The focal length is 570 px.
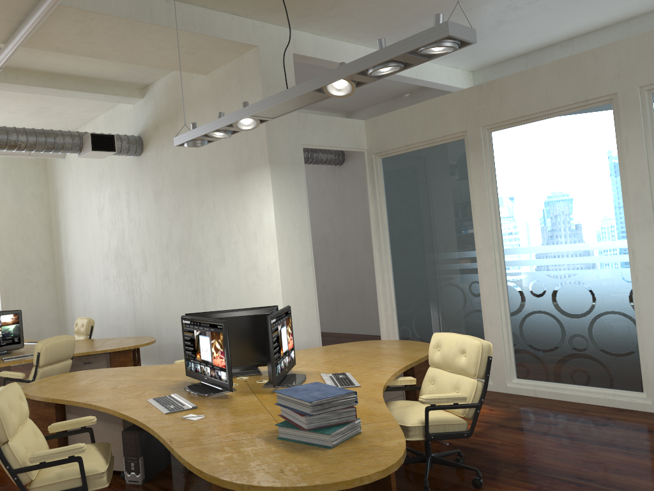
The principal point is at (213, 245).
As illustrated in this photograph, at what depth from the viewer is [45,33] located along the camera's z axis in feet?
18.6

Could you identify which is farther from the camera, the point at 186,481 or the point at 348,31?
the point at 348,31

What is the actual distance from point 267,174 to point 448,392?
3228mm

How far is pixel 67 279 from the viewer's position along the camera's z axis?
11470mm

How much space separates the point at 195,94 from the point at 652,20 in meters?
6.00

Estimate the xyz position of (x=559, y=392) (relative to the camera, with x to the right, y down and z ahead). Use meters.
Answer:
(3.52, 1.50, 5.78)

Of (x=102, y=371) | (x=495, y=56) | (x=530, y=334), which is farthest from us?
(x=495, y=56)

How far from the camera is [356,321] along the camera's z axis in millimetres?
11508

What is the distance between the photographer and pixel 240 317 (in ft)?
15.8

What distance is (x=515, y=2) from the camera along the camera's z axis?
21.8 feet

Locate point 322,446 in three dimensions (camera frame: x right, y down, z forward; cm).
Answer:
(54, 101, 284)

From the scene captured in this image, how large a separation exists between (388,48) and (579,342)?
3991 mm

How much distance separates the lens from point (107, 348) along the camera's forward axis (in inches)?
284

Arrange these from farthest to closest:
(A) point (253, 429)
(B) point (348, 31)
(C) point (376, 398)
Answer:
(B) point (348, 31)
(C) point (376, 398)
(A) point (253, 429)

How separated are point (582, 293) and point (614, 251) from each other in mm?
506

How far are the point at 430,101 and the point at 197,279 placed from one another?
3690 millimetres

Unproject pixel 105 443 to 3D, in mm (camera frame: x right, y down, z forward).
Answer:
(-765, 1389, 3981)

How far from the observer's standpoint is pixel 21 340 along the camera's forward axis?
761 cm

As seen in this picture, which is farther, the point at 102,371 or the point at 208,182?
the point at 208,182

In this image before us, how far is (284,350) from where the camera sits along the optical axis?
14.5ft

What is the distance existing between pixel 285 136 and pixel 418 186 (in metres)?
1.82

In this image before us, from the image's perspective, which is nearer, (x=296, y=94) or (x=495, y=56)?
(x=296, y=94)

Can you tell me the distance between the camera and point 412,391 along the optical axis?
5.13 meters
